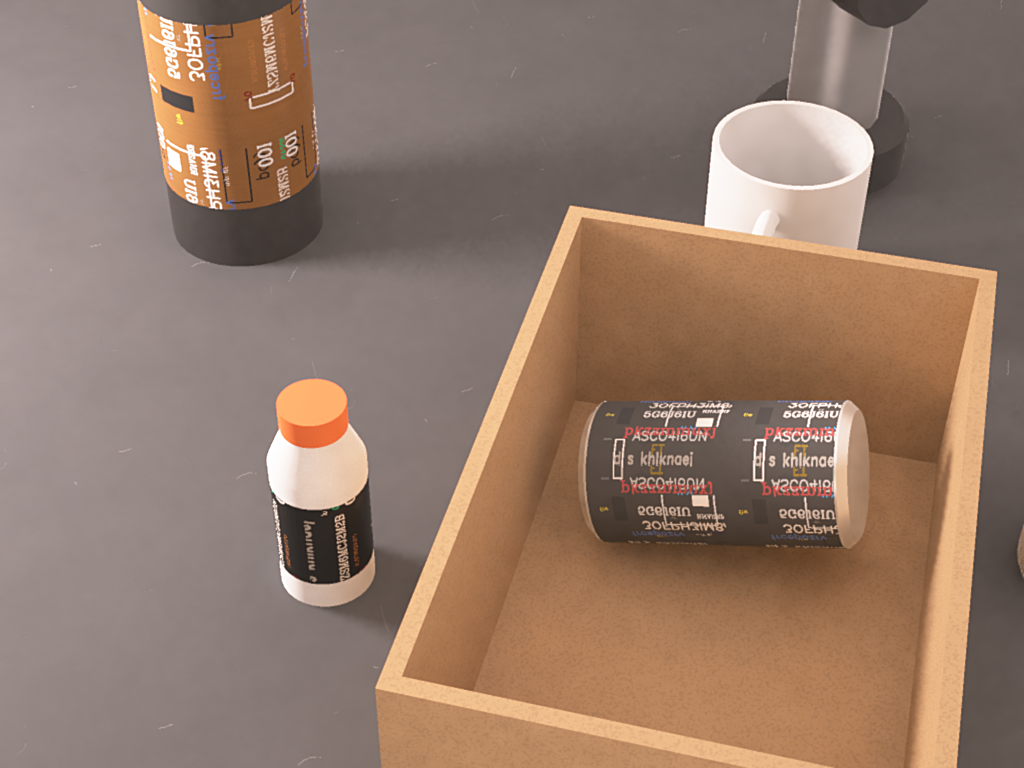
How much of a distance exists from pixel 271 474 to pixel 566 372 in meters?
0.172

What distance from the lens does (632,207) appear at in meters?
1.027

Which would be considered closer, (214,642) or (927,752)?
(927,752)

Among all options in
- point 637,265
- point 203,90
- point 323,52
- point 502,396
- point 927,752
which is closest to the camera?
point 927,752

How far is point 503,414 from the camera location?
71.3cm

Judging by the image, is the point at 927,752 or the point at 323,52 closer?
the point at 927,752

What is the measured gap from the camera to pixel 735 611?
787 mm

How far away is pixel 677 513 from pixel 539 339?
0.099m

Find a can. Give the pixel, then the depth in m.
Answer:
(726, 473), 0.755 m

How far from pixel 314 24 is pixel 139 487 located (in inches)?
17.85

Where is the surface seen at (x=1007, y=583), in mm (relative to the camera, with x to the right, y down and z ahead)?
(231, 93, 804)

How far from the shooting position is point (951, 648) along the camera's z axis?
0.620 m

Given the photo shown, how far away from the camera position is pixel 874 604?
790mm

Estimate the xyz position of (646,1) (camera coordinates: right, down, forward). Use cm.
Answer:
(9.5, -26.9, 121.3)

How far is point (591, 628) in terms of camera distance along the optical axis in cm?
77.9

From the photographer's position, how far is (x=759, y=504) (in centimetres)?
75.2

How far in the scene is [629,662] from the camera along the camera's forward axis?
2.508 feet

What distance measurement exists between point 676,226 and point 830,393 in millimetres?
118
